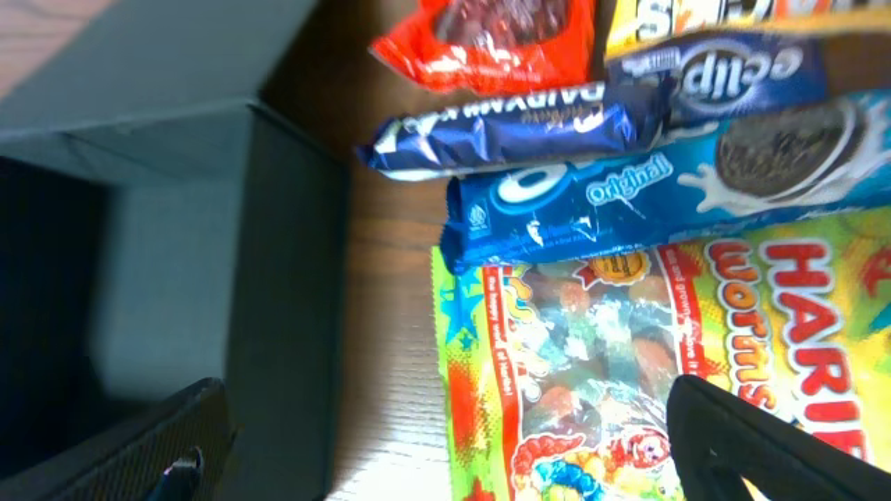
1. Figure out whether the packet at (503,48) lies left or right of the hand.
My answer: right.
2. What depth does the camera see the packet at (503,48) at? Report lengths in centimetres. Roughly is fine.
22 cm from the camera.
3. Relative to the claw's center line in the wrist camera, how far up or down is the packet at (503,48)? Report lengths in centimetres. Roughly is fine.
It's 7 cm up.
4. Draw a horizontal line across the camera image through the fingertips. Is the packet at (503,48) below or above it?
The packet at (503,48) appears above the fingertips in the camera image.
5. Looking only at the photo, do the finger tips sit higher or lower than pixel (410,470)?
The finger tips are higher in the photo.
